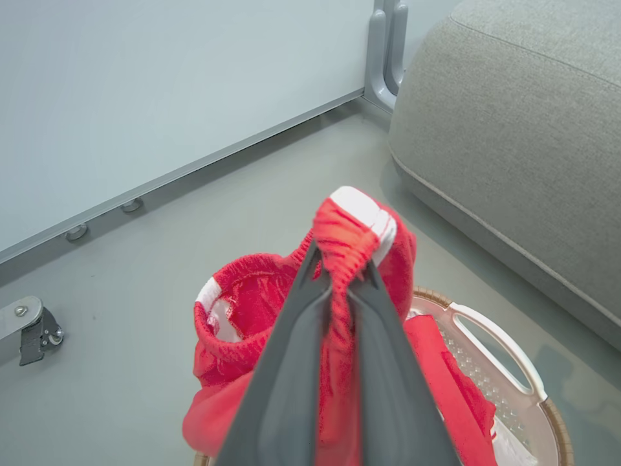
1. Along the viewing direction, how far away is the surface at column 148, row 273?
~53.2 centimeters.
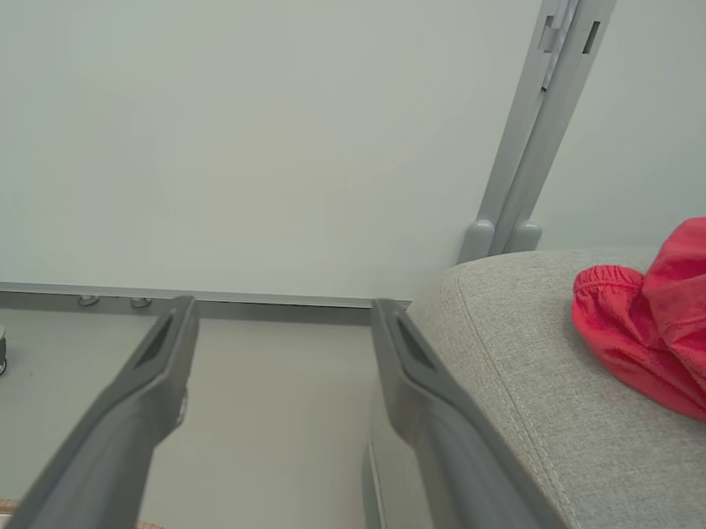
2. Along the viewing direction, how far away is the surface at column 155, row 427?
~7.6 centimeters.
